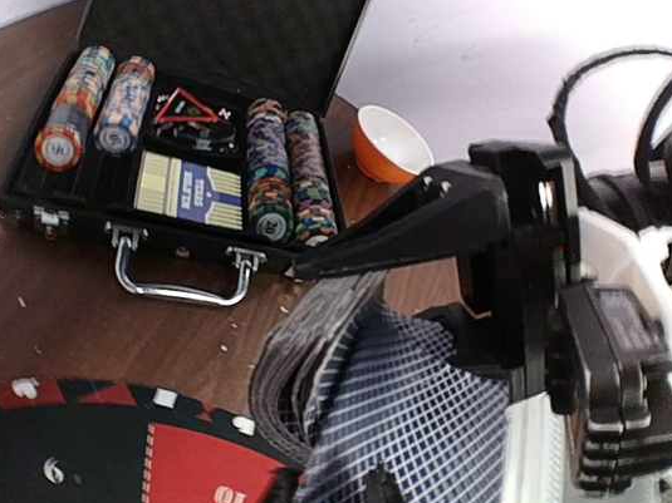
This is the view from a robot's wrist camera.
Query: At what distance from the camera does the splayed cards seen at x=400, y=415 appear?
[A] 74mm
[B] 45mm
[C] 196mm
[D] 120mm
Result: [D] 120mm
Query: Camera-to-pixel x=583, y=354 range?
[A] 76mm
[B] 117mm
Result: [A] 76mm
Query: Estimate depth: pixel x=136, y=11.
[A] 591mm
[B] 209mm
[C] 351mm
Result: [C] 351mm
Query: Based on this photo, what's the distance between pixel x=490, y=144 and the splayed cards seen at x=400, y=415?
[A] 53mm
[B] 110mm
Result: [B] 110mm
Query: Camera distance of pixel x=32, y=201?
[A] 239mm
[B] 406mm
Result: [A] 239mm
Query: Does pixel x=624, y=449 lie farther from the camera than pixel x=167, y=297?
[A] Yes
[B] No
Result: [B] No
Query: Work out whether pixel x=8, y=339 or pixel x=490, y=144 is the more distant one.
[A] pixel x=8, y=339
[B] pixel x=490, y=144
Result: [A] pixel x=8, y=339
